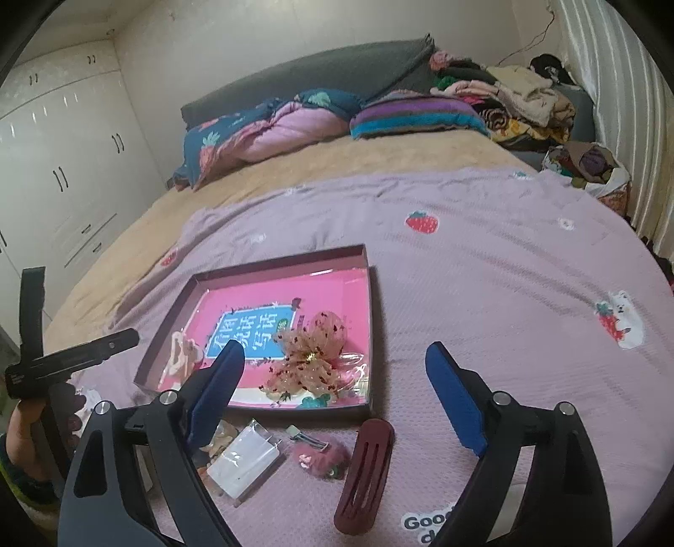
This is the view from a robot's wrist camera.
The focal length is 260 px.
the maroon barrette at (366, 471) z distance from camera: 165 mm.
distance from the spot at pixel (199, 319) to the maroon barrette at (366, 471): 328 mm.
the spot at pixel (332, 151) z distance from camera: 956 mm.
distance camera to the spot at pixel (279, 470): 182 mm.
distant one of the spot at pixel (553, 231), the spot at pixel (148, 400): The spot at pixel (553, 231).
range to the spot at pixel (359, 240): 419 mm.
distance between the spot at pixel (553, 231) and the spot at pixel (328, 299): 386 mm.
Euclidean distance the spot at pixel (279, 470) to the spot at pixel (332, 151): 1030 mm.
